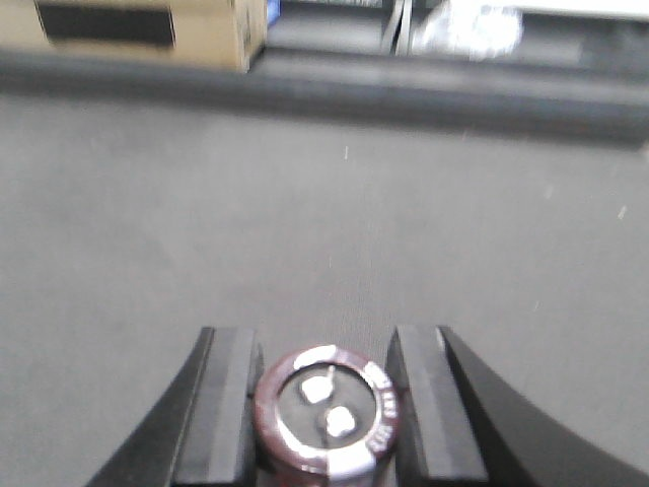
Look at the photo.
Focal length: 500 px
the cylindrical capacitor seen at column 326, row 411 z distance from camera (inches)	4
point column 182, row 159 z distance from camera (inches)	31
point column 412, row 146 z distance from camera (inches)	33
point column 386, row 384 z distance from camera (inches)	4
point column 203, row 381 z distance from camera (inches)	4
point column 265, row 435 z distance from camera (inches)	3
